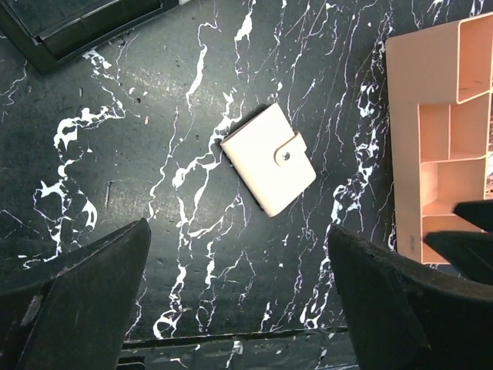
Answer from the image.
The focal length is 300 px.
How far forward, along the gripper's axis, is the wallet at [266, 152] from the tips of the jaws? 15.3 cm
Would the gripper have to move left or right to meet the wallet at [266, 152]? right
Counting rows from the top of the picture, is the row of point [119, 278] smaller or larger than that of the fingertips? larger
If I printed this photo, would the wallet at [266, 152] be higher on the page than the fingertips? yes
